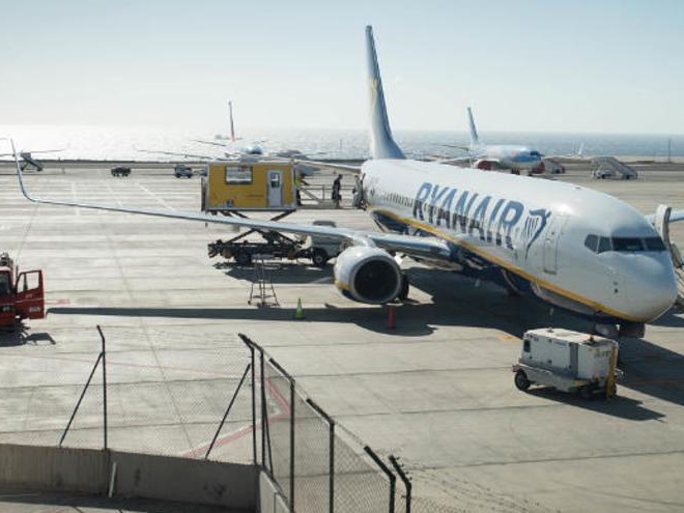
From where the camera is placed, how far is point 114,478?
691 inches

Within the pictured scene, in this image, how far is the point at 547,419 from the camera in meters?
21.7

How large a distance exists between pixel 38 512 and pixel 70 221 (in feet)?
160

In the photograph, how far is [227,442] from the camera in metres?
19.9

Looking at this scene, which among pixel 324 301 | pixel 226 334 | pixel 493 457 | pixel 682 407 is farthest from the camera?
pixel 324 301

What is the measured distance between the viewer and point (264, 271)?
43586 millimetres

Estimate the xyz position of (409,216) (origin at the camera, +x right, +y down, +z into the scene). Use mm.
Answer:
(2817, -1677, 39792)

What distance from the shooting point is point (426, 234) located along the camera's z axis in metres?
37.5

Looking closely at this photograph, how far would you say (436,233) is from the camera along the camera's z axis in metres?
36.1

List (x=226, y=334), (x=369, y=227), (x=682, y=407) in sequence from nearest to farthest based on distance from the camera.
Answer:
(x=682, y=407), (x=226, y=334), (x=369, y=227)

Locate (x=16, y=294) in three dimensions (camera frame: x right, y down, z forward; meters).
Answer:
(-10.16, 1.19, 30.16)

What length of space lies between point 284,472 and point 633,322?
12.7 m

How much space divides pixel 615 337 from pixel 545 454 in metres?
7.07

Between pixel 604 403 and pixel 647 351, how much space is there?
20.1 feet

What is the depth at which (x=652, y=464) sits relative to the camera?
18872 mm

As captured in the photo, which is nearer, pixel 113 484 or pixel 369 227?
pixel 113 484

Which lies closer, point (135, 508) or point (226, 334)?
point (135, 508)

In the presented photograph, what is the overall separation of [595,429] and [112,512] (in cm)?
1047

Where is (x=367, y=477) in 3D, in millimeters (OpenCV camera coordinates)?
(459, 3982, 17322)

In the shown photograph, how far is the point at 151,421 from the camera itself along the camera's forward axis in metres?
21.2

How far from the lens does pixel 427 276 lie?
1637 inches

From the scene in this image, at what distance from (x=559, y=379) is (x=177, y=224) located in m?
42.9

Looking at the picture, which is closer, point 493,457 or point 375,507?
point 375,507
